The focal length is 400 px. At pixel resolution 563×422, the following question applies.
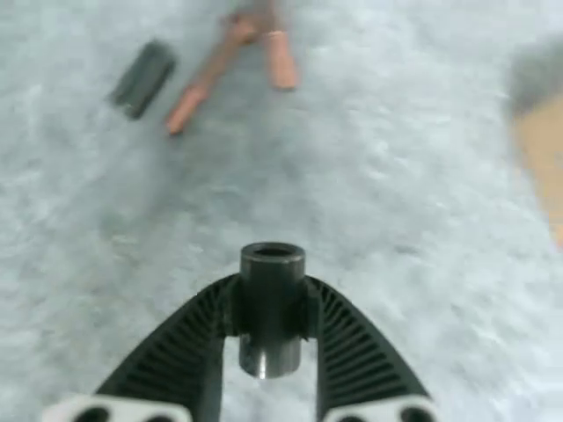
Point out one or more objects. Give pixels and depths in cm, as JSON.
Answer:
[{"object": "box", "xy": [539, 149], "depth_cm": 21.8}, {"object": "bolts", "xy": [211, 80], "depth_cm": 20.8}, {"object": "loose sleeve", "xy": [143, 77], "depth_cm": 19.3}]

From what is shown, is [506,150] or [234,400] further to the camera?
[506,150]

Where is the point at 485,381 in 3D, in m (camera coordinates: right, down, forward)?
(0.100, 0.089, 0.207)

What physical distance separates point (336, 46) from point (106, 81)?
124 millimetres

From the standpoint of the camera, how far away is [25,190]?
7.33 inches

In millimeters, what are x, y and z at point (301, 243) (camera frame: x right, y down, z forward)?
(4, 16, 202)

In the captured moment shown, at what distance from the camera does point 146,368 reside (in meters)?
0.083

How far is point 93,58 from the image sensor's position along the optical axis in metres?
0.201

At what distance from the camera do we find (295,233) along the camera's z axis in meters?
0.203

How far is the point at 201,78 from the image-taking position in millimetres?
207

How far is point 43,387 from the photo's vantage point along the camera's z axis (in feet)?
0.572

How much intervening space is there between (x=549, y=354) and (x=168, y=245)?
21.0 cm

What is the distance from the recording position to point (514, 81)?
0.239 meters

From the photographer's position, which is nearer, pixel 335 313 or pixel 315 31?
pixel 335 313

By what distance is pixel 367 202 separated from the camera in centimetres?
21.2

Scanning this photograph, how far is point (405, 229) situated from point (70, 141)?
17.4cm

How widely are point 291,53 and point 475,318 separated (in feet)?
0.571

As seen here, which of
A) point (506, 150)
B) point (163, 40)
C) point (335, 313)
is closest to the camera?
point (335, 313)
